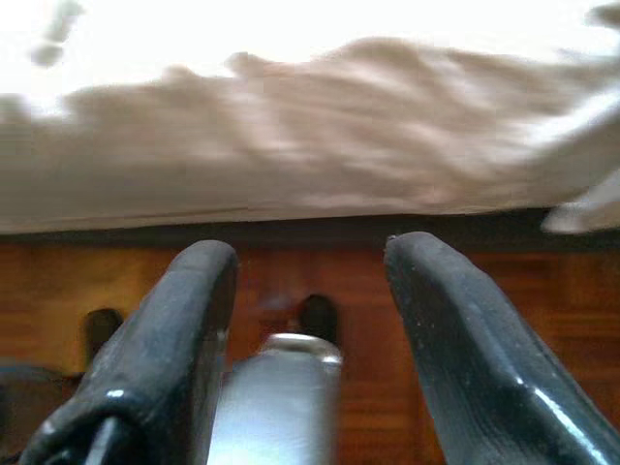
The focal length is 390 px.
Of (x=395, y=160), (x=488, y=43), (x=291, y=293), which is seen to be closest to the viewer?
(x=488, y=43)

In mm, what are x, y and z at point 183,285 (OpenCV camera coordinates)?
(-22, 10, 70)

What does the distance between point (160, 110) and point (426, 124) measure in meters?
0.183

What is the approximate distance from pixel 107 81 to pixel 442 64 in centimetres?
21.5

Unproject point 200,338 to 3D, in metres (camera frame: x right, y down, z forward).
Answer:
(-0.017, 0.018, 0.062)

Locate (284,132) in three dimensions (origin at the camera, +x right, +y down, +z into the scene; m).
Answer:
(-0.017, -0.068, 0.275)

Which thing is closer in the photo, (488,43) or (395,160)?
(488,43)

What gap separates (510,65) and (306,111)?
131 millimetres

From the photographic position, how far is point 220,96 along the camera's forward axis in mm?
255

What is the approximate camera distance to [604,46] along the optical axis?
223 mm

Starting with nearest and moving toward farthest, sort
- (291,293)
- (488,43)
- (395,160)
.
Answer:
(488,43)
(395,160)
(291,293)

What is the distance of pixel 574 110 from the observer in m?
0.239

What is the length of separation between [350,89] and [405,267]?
7.45 inches

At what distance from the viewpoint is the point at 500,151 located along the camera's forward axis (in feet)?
0.892

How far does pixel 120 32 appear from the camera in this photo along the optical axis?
0.240 meters

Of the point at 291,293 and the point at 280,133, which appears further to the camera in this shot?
the point at 291,293

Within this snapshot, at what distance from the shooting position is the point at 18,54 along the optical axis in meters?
0.244

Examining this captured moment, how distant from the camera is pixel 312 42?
0.775 ft

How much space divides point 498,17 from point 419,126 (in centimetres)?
7.6

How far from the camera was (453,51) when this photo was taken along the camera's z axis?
0.238 metres

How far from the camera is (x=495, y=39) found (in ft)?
0.766

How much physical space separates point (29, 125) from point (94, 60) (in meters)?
0.072

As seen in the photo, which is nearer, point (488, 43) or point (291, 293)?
point (488, 43)
